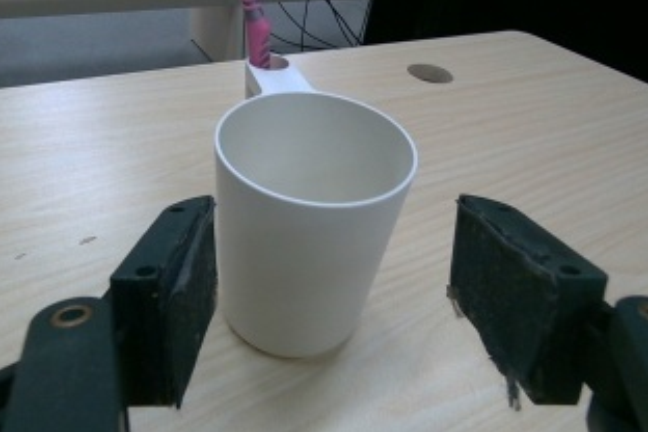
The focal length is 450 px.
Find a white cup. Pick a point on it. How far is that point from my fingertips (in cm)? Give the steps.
Where the fingertips would meet: at (337, 225), depth ≈ 11.4 cm
White cup: at (316, 156), depth ≈ 20.8 cm
Ahead = object depth − fingertip depth = 20.8 − 11.4 = 9.4 cm
Right of the fingertips ≈ -0.2 cm
Down from the fingertips ≈ -2.5 cm
Distance = √(ahead² + right² + down²) = √(9.4² + (-0.2)² + (-2.5)²) = 9.7 cm
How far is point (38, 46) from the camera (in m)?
2.00
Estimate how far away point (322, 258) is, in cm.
15.7
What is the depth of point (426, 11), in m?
1.43
